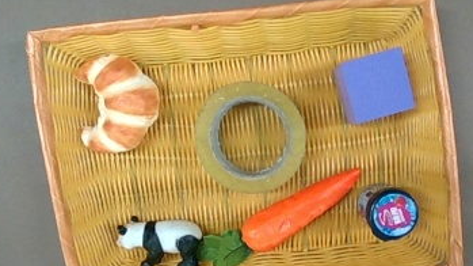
**Question:** Planning a pinch grasp: is the tape near (x=236, y=178) narrower than the 0.3 meters finger gap?
**Answer:** Yes

**Question:** The tape near (x=236, y=178) is how far from the yellow-orange woven tray near (x=288, y=48)?
**Answer:** 0.149 meters

